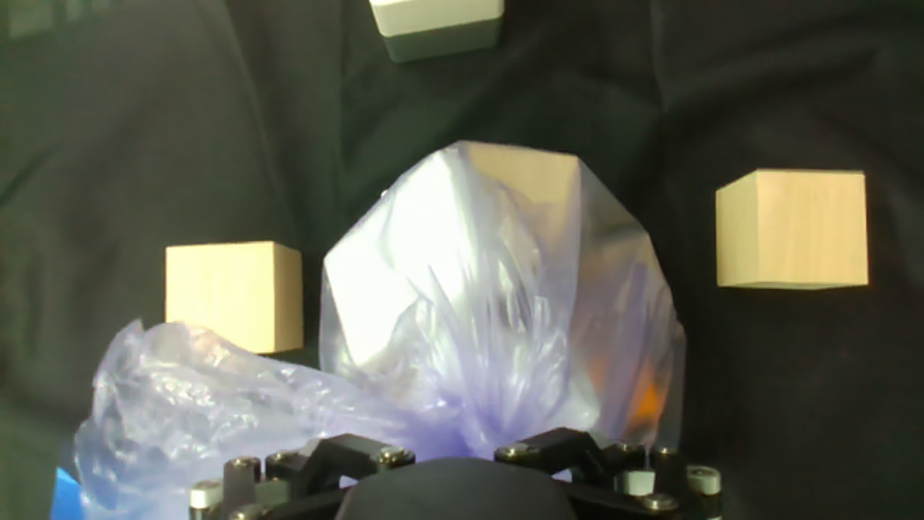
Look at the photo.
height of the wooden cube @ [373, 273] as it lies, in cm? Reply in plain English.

The wooden cube @ [373, 273] rises 13.5 cm from the table.

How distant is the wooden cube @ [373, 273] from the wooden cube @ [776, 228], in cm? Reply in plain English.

In the real scene, the wooden cube @ [776, 228] and the wooden cube @ [373, 273] are separated by 21.7 cm, point to point.

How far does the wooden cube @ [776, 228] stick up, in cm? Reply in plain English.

The wooden cube @ [776, 228] stands 5.2 cm high.

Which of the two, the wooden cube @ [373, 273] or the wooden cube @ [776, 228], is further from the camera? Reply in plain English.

Ranking the wooden cube @ [373, 273] and the wooden cube @ [776, 228] by depth, the farther comes out as the wooden cube @ [776, 228].

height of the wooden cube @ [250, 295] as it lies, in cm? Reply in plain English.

As it sits, the wooden cube @ [250, 295] is 5.3 cm tall.

